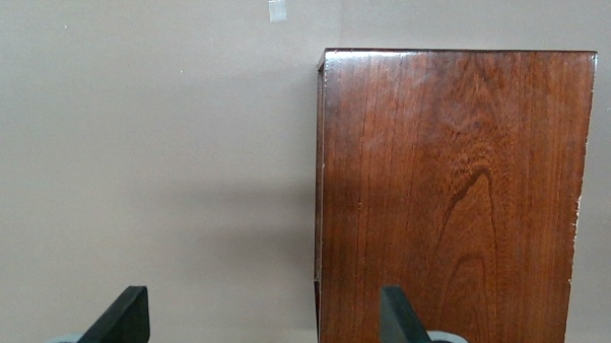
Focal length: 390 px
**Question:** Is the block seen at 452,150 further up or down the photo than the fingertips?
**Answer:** The block seen at 452,150 is further up in the photo.

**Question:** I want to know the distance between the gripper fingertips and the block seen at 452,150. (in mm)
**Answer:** Measured from the fingertips, the block seen at 452,150 is 283 mm away.

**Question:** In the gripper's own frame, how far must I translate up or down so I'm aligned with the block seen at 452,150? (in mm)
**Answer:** The up/down move of the end effector in its own frame that lines it up with the block seen at 452,150 is 43 mm up.

